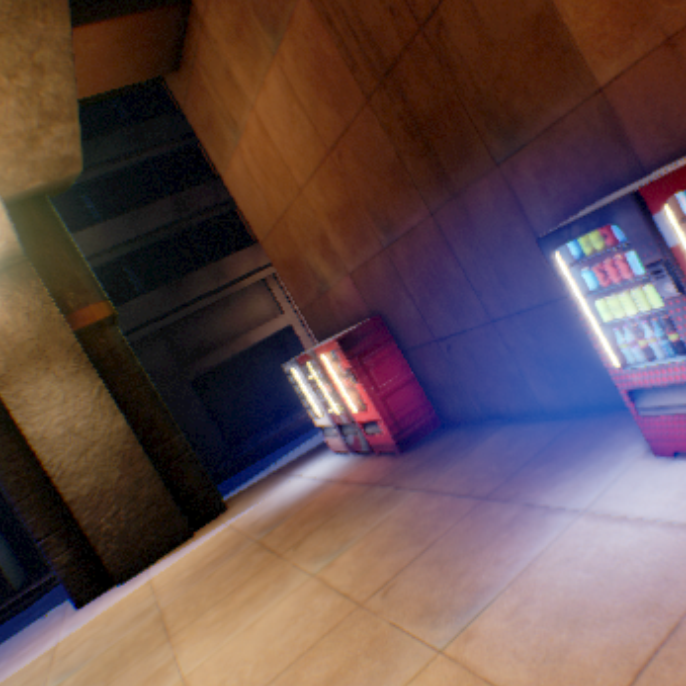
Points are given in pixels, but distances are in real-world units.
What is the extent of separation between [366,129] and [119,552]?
30.3 ft

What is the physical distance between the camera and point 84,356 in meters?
13.0

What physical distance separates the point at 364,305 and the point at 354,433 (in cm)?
238

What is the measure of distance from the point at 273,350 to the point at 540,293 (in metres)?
23.4

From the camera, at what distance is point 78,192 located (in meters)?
25.1

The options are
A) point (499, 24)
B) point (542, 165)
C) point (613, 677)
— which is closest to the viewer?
point (613, 677)

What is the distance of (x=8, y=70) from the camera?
322 inches

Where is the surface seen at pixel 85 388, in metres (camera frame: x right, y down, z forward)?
(-4.70, 0.79, 12.96)

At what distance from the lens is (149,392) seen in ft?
44.9

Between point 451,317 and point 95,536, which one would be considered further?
point 95,536

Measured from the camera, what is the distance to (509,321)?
282 inches

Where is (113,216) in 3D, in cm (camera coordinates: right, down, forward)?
(-840, -488, 2533)

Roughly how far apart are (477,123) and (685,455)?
11.7 feet

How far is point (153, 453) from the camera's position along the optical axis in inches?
532

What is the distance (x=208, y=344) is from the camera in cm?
2560

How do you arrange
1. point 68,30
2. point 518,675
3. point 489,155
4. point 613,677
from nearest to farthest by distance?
point 613,677, point 518,675, point 489,155, point 68,30

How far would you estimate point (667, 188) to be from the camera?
3.57 metres

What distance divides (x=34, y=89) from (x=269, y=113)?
119 inches

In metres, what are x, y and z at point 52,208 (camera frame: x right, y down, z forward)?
(-5.69, -2.76, 13.68)

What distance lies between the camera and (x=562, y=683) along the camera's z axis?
130 inches

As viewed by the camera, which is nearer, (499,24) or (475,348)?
(499,24)

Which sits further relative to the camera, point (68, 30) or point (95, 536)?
point (95, 536)

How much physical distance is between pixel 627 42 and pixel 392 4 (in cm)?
278
